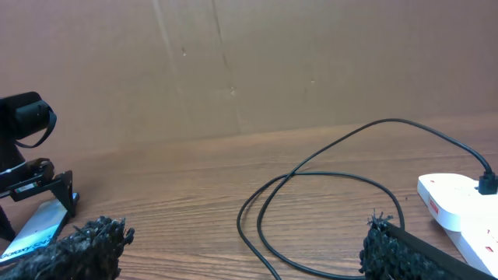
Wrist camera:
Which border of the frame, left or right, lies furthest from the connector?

left

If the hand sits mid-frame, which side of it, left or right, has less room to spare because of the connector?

right

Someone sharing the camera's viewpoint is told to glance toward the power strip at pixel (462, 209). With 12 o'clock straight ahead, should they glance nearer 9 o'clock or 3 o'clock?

3 o'clock

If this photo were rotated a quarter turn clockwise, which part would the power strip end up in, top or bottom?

bottom

